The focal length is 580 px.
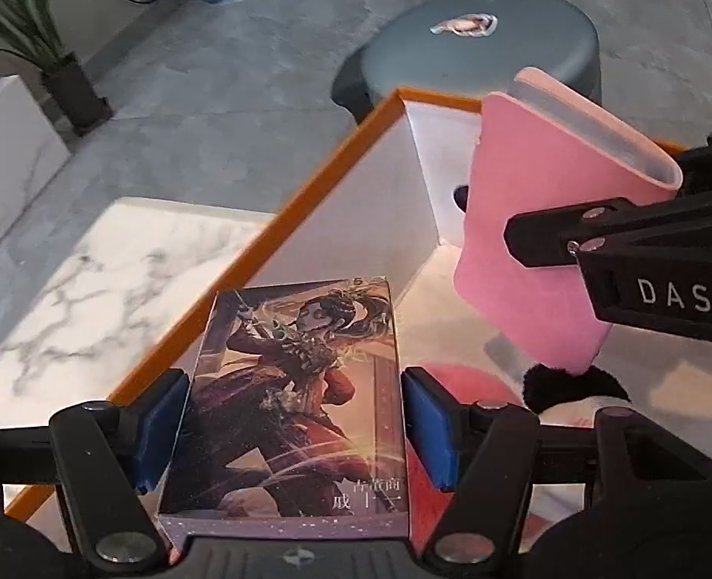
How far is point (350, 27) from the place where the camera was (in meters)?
1.470

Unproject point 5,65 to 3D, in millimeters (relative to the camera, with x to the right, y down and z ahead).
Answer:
(-1070, -677, 1435)

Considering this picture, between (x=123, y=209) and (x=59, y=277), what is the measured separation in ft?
0.272

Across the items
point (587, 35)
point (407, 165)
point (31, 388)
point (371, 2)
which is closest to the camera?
point (407, 165)

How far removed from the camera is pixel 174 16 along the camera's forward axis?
1.977 m

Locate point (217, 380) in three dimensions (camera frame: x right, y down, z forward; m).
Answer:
(-0.032, 0.021, 0.130)

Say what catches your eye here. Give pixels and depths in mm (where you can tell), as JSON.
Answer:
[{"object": "pink holder", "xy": [513, 170]}, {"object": "orange-rimmed white container", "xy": [231, 277]}, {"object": "plush toy", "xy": [565, 391]}, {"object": "marble-topped table", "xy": [79, 291], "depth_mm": 420}, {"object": "printed card box", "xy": [295, 407]}]

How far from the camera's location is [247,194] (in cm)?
111.9

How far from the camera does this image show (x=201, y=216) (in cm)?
43.3

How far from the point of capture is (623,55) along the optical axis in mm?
1080

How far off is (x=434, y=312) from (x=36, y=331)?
305mm

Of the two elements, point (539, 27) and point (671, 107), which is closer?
point (539, 27)

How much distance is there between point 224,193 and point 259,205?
4.25 inches

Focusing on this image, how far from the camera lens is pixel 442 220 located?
0.329 m

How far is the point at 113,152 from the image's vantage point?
1400 mm

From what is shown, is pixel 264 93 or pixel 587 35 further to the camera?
pixel 264 93

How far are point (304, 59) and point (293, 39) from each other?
157mm

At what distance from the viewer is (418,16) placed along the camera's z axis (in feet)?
1.765
